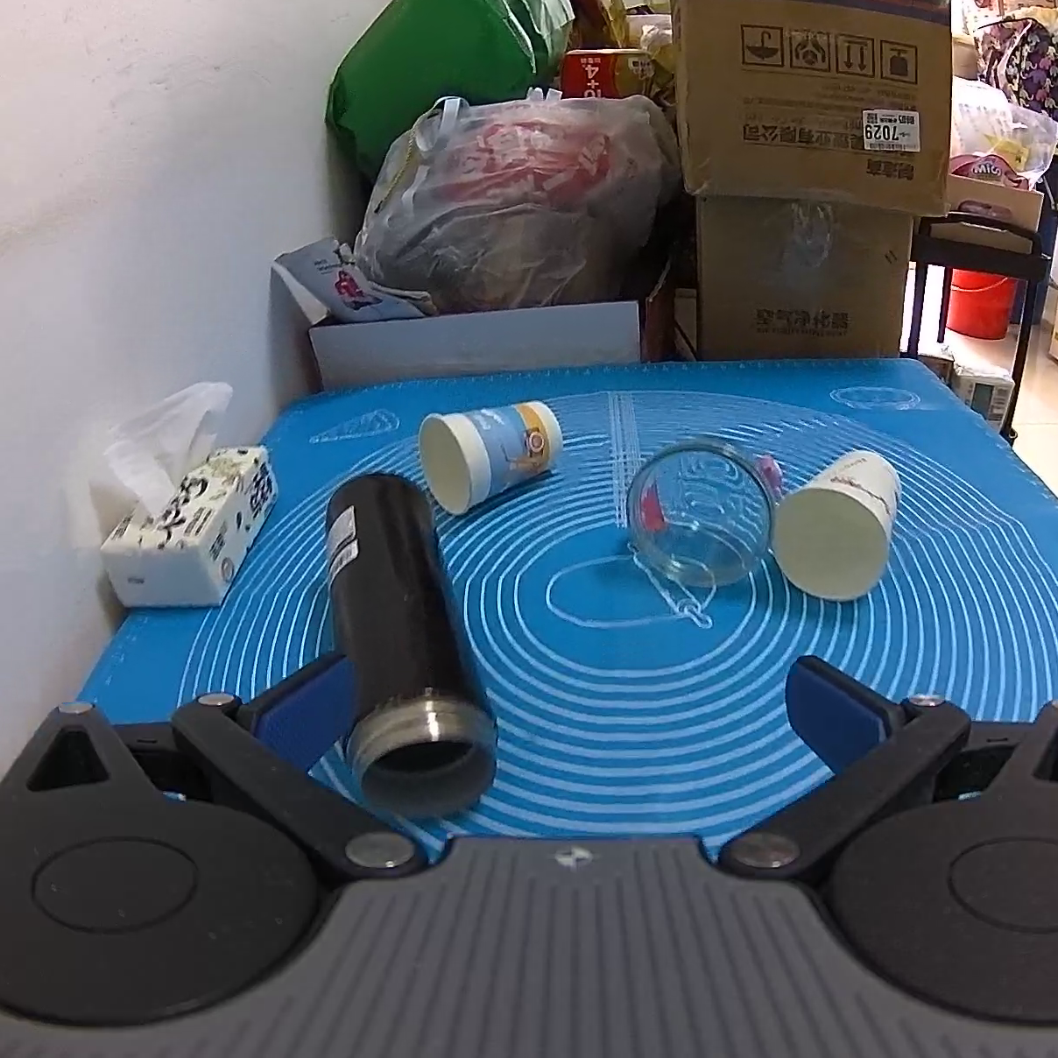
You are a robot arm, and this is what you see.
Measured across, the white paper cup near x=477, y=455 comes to 5.9 centimeters.
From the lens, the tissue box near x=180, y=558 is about 36.0 centimeters away.
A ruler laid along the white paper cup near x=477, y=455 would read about 10.0 centimeters.
